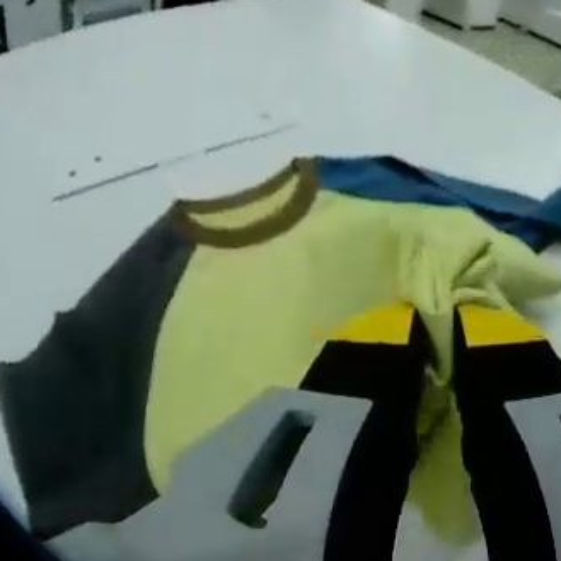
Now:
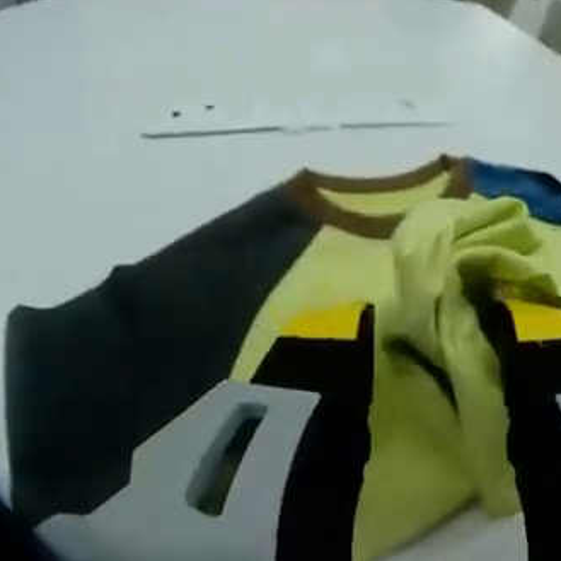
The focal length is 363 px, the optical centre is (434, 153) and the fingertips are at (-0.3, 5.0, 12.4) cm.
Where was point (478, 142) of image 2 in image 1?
[338, 137]
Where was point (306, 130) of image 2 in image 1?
[176, 161]
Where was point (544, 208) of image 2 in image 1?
[392, 190]
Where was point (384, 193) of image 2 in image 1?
[243, 206]
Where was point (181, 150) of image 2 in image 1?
[80, 205]
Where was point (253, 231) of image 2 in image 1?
[146, 261]
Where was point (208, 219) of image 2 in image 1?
[115, 258]
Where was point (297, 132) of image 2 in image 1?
[170, 164]
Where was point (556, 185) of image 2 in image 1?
[403, 166]
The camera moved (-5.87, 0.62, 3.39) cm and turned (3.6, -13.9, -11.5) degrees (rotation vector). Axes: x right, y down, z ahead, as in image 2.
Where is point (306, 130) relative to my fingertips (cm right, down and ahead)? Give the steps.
In image 1: (176, 161)
Lens distortion: too large to triangulate
Estimated depth ≈ 29.7 cm
Right of the camera ≈ -11.1 cm
Down from the camera ≈ -1.9 cm
From the fingertips = (right, down, depth) - fingertips = (-11.1, -1.9, 29.7) - (-0.3, 5.0, 12.4) = (-10.8, -6.9, 17.3) cm
Between the fingers? no
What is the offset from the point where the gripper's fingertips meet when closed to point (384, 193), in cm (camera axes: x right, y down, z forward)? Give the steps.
In image 1: (243, 206)
Lens distortion: too large to triangulate
Estimated depth ≈ 25.7 cm
Right of the camera = (x - centre x) · depth / focal length = (384 - 434) · 25.7 / 363 = -3.5 cm
Down from the camera = (y - centre y) · depth / focal length = (193 - 153) · 25.7 / 363 = 2.8 cm
From the fingertips = (right, down, depth) - fingertips = (-3.5, 2.8, 25.7) - (-0.3, 5.0, 12.4) = (-3.2, -2.2, 13.3) cm
Between the fingers? no
